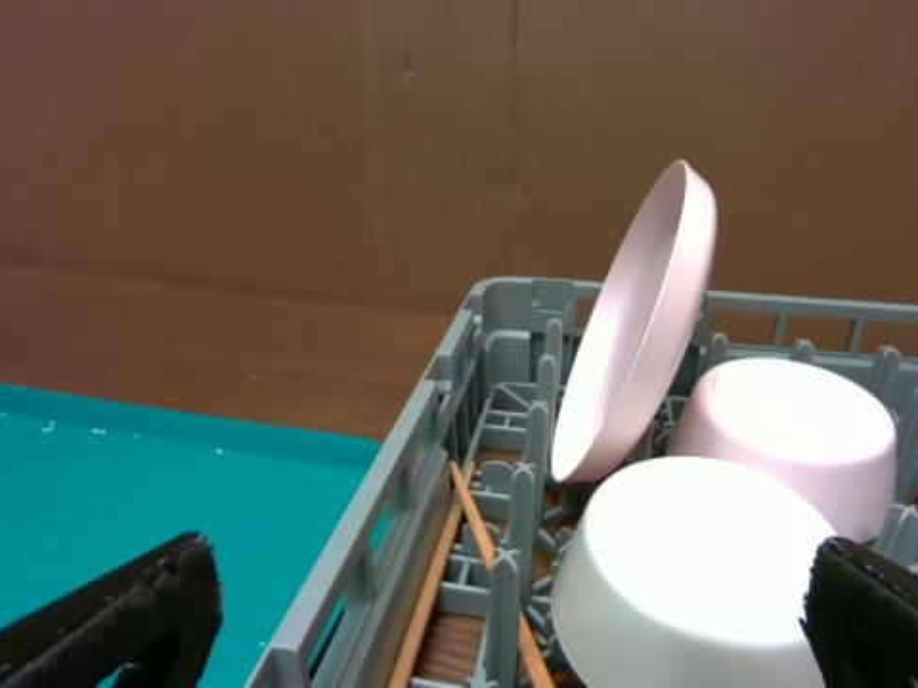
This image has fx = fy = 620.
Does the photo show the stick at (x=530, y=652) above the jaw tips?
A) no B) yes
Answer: A
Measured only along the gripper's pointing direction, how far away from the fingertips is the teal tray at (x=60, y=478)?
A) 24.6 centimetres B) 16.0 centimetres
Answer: A
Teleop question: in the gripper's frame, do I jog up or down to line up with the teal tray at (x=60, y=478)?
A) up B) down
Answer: B
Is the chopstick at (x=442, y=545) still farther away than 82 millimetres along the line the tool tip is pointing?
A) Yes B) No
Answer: A
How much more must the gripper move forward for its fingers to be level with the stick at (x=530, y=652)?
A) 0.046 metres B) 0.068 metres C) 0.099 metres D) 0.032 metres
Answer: C
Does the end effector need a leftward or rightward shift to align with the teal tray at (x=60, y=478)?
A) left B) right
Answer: A
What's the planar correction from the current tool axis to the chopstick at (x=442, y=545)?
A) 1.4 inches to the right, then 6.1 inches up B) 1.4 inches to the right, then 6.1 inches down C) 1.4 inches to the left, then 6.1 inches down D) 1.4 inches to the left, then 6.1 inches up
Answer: C
